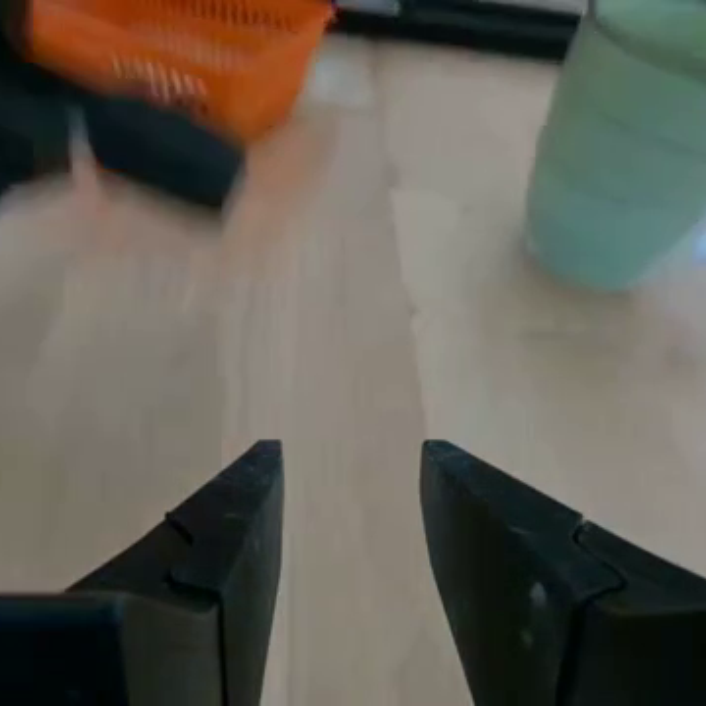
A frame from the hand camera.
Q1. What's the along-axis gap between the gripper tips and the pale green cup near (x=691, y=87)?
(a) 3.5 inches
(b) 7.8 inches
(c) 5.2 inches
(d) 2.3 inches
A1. (c) 5.2 inches

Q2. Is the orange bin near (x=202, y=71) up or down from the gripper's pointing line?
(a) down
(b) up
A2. (b) up

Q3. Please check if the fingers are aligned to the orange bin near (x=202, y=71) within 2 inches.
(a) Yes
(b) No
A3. (b) No

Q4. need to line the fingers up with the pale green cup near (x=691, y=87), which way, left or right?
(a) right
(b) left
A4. (a) right

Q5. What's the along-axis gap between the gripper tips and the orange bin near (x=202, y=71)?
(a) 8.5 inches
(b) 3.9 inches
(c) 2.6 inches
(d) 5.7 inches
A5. (a) 8.5 inches

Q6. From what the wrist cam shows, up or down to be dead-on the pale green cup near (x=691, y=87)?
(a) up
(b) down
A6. (a) up

